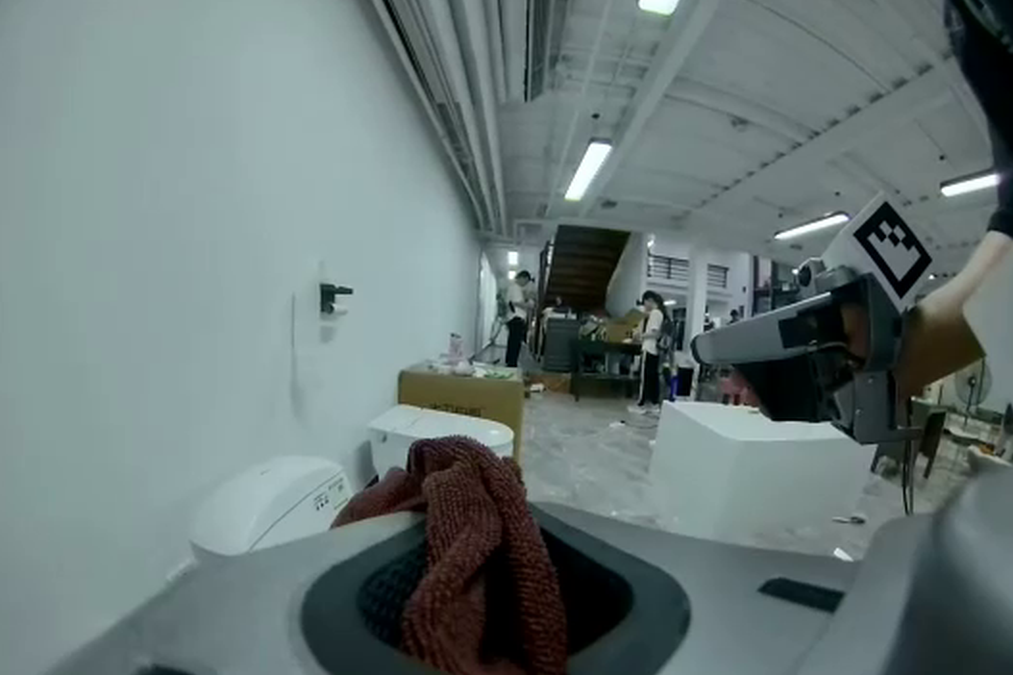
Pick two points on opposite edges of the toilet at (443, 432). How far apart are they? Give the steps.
Real size ≈ 66.4 cm
Endpoints: (371, 444), (500, 423)
Size in the image = √((500 - 371)² + (444 - 423)²) = 131 px
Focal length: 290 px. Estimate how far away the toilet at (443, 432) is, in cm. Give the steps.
Distance = focal length × real size / size in the image = 290 × 66.4 / 131 = 147.0 cm
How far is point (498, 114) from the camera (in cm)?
210.1
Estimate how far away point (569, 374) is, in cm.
434.7
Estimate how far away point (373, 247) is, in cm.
136.9
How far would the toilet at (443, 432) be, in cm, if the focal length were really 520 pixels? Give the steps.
Distance = focal length × real size / size in the image = 520 × 66.4 / 131 = 263.6 cm
